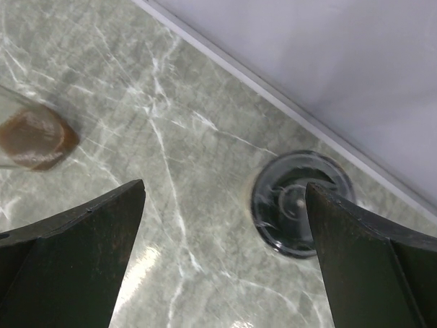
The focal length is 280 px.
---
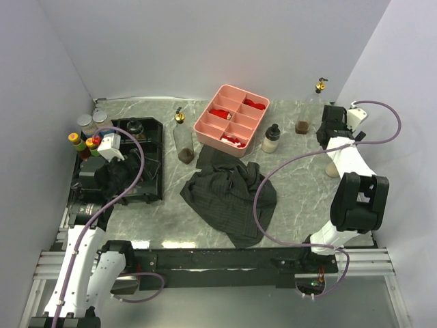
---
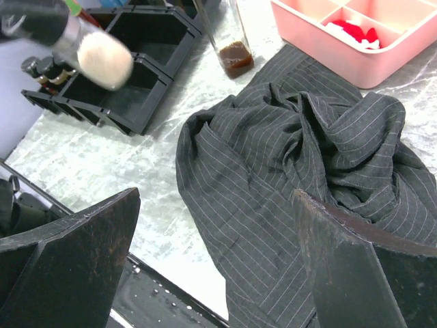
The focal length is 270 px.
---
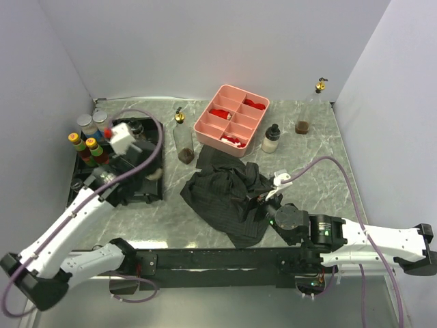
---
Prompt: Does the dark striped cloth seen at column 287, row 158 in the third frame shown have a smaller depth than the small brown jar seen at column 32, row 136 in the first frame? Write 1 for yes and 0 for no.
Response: 0

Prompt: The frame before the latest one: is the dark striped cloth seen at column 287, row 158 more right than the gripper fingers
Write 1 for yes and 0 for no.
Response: 1

